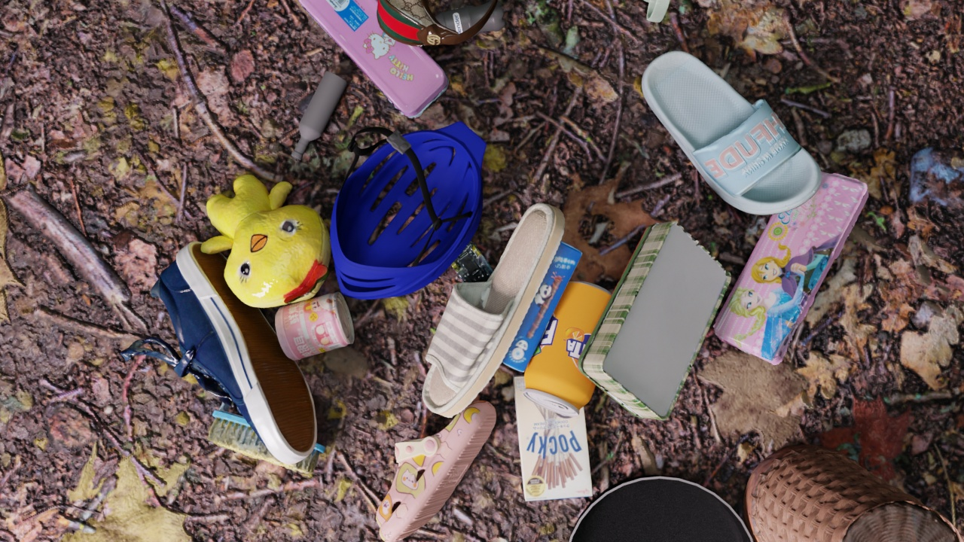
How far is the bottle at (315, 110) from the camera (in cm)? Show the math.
Edges: (337, 75), (294, 159)
Physical span ≈ 11.7 cm
Span in the image = √((337 - 294)² + (159 - 75)²) = 94 px
Focal length ≈ 690 px
Depth = focal length · physical span / span in the image = 690 · 11.7 / 94 = 85.9 cm
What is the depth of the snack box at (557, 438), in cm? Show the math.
Edges: (521, 376), (532, 501)
Physical span ≈ 15.1 cm
Span in the image = √((532 - 521)² + (501 - 376)²) = 125 px
Depth = focal length · physical span / span in the image = 690 · 15.1 / 125 = 83.4 cm
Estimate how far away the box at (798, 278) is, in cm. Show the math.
Edges: (837, 174), (743, 351)
Physical span ≈ 23.9 cm
Span in the image = √((837 - 743)² + (351 - 174)²) = 200 px
Depth = focal length · physical span / span in the image = 690 · 23.9 / 200 = 82.5 cm
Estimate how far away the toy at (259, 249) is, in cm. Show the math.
Edges: (254, 176), (254, 307)
Physical span ≈ 15.6 cm
Span in the image = 307 - 176 = 131 px
Depth = focal length · physical span / span in the image = 690 · 15.6 / 131 = 82.2 cm
